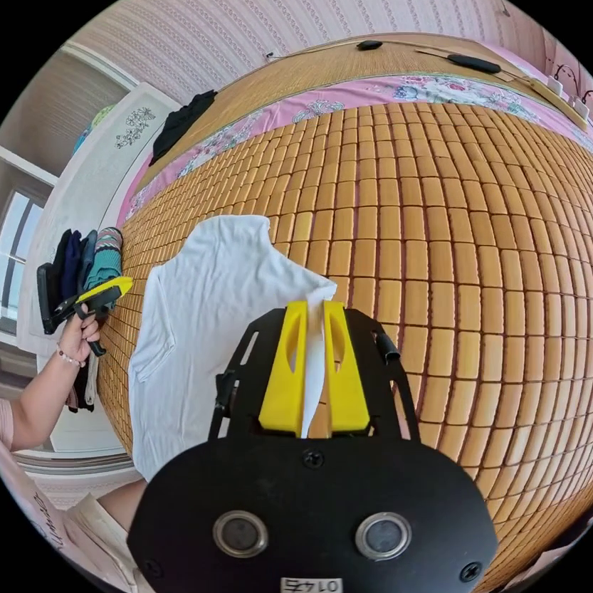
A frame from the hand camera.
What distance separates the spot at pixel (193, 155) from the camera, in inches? It's roughly 19.6 in from the lens.
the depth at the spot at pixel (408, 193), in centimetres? Roughly 16.9 cm.
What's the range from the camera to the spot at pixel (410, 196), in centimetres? I'd estimate 16.8 cm.
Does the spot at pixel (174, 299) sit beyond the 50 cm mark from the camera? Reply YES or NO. NO
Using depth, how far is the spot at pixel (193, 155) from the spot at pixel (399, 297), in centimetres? 69.9 cm
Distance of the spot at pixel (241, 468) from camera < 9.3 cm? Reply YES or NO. YES
